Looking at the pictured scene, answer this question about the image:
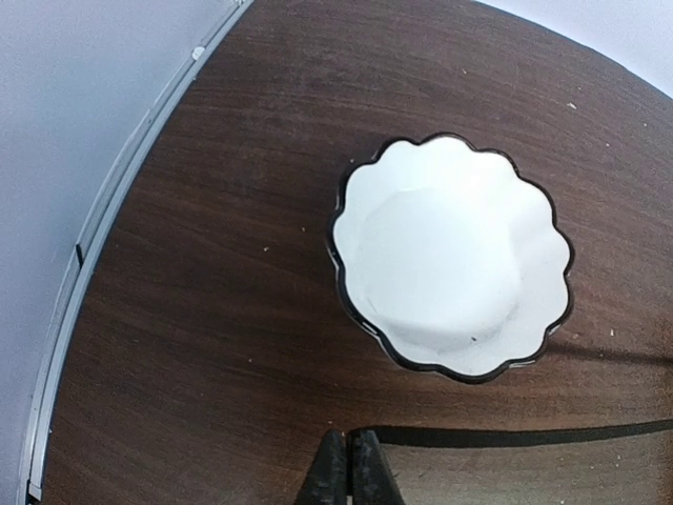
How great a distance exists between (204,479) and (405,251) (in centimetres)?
17.6

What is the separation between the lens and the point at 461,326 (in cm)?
19.5

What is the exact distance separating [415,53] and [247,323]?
11.22 inches

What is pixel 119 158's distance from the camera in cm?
23.1

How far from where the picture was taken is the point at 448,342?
19.1cm

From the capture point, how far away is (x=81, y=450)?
154 mm

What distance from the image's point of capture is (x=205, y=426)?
6.75 inches

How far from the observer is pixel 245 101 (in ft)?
0.83

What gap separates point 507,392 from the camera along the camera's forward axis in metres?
0.19

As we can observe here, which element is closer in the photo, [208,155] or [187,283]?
[187,283]

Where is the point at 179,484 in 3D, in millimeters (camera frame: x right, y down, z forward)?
(-93, 124, 157)

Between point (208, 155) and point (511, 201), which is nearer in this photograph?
point (511, 201)

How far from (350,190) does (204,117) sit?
151mm

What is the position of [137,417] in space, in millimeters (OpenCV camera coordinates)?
(-121, 89, 168)

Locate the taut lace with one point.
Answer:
(506, 433)

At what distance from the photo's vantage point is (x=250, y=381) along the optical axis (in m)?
0.18

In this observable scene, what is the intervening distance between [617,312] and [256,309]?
263 mm

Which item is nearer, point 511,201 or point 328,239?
point 328,239
